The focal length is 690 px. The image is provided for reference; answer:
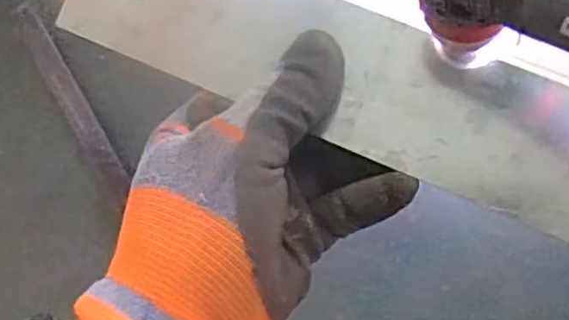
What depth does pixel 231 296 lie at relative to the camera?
0.825ft

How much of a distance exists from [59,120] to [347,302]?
274 mm

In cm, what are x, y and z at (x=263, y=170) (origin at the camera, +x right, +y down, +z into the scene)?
(-0.7, 0.4, 24.8)

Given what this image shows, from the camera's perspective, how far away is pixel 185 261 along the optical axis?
24.1 cm

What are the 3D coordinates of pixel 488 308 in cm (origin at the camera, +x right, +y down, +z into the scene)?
(15.2, 11.0, 49.4)

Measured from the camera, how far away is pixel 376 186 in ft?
0.930

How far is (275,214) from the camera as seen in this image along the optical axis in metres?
0.253

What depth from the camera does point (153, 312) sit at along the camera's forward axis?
0.803 ft

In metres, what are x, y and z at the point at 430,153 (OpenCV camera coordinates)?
(0.060, -0.003, 0.279)

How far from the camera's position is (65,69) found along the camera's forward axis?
57.2cm

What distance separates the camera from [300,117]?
0.882 feet

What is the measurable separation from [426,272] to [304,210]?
0.783ft

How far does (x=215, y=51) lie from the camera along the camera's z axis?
0.305 meters

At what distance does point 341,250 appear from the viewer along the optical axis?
1.695 feet

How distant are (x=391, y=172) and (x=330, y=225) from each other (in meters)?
0.037
